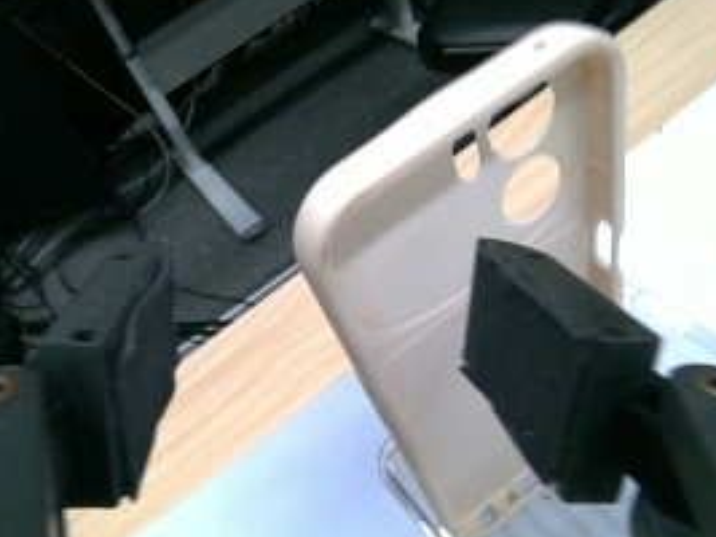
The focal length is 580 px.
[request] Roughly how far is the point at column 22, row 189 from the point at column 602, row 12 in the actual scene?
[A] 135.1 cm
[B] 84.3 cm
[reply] [A] 135.1 cm
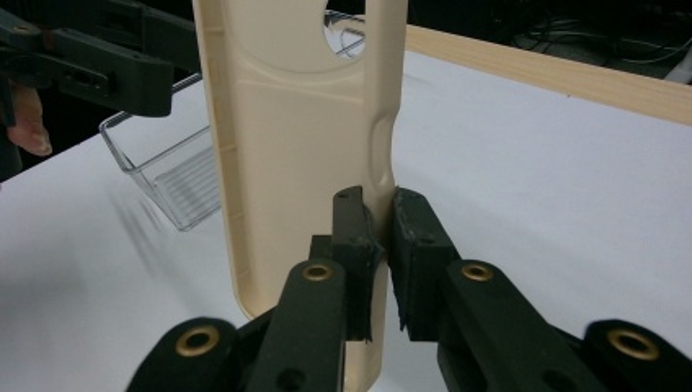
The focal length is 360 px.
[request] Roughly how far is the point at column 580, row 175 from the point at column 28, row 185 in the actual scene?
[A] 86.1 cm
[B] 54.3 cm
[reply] [B] 54.3 cm
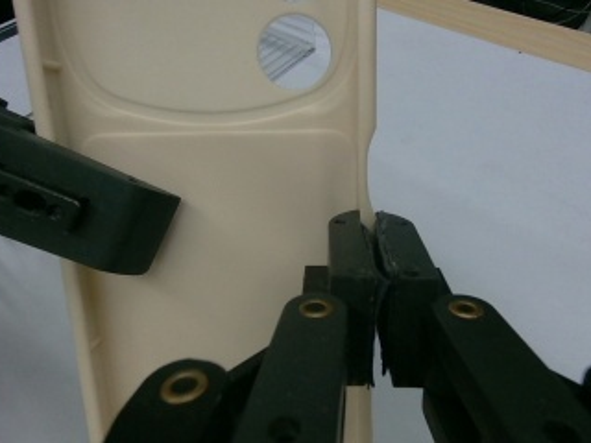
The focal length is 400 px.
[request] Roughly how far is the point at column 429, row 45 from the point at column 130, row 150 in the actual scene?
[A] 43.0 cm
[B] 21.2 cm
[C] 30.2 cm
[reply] [C] 30.2 cm
